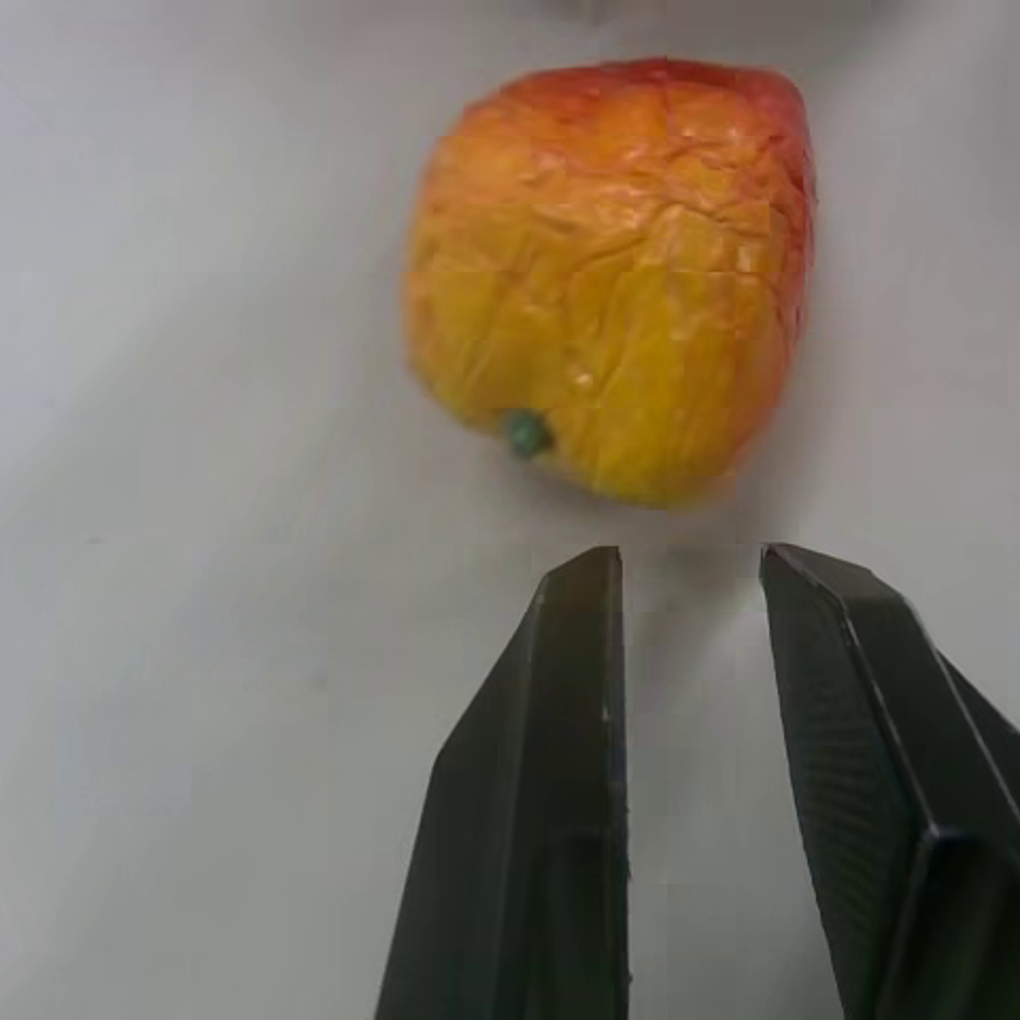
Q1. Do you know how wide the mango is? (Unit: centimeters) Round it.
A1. Just about 5 cm.

